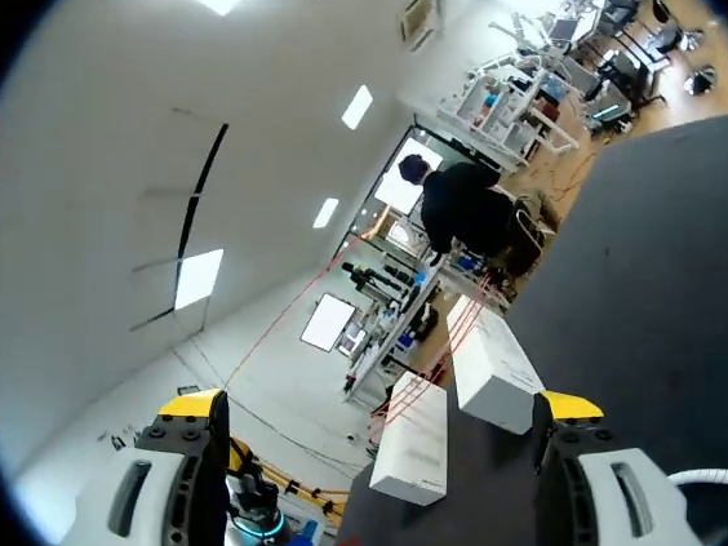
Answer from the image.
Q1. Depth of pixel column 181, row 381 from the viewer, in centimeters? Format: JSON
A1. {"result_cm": 221.5}

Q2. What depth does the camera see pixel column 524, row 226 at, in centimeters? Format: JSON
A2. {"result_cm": 123.3}

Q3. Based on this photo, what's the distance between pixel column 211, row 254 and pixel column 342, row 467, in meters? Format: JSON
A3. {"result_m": 2.552}

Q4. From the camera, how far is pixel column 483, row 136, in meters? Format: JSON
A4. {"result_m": 3.776}

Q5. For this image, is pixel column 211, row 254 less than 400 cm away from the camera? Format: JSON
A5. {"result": true}

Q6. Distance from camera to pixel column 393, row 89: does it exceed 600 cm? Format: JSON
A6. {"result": false}

